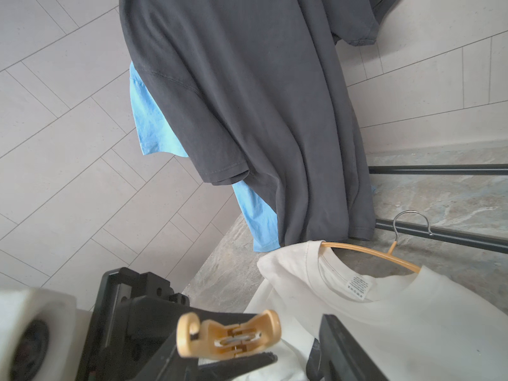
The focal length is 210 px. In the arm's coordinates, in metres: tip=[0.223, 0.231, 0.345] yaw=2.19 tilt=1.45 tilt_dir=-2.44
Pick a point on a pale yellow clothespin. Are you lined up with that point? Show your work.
Pale yellow clothespin: at (227, 337)
Where the gripper would land, going straight down: below the image
Error right in the image ≈ -0.006 m
Error up in the image ≈ -0.009 m (as if seen from straight overhead; perspective puts the point's pixel above the landing spot)
Image right, in the arm's axes = (cos(yaw), sin(yaw)) = (cos(2.19), sin(2.19)) = (-0.580, 0.814)
Image up, in the arm's axes = (-sin(yaw), cos(yaw)) = (-0.814, -0.580)
Move = error right · image right + error up · image up = -0.006 · (-0.580, 0.814) + (-0.009) · (-0.814, -0.580) = (0.011, 0.000) m
Goal = tip + move = (0.223, 0.231) + (0.011, 0.000) = (0.234, 0.231) m
Distance to move = √(0.011² + 0.000²) = 0.011 m
Lined up (within 0.02 m)? 0.011 < 0.02, so yes
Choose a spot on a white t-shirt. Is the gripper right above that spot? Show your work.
White t-shirt: at (425, 313)
Where the gripper would land, going straight down: below the image
Error right in the image ≈ 0.083 m
Error up in the image ≈ 0.088 m
Image right, in the arm's axes = (cos(yaw), sin(yaw)) = (cos(2.19), sin(2.19)) = (-0.580, 0.814)
Image up, in the arm's axes = (-sin(yaw), cos(yaw)) = (-0.814, -0.580)
Move = error right · image right + error up · image up = 0.083 · (-0.580, 0.814) + 0.088 · (-0.814, -0.580) = (-0.120, 0.017) m
Goal = tip + move = (0.223, 0.231) + (-0.120, 0.017) = (0.103, 0.248) m
Distance to move = √((-0.120)² + 0.017²) = 0.121 m
Lined up (within 0.02 m)? 0.121 ≥ 0.02, so no
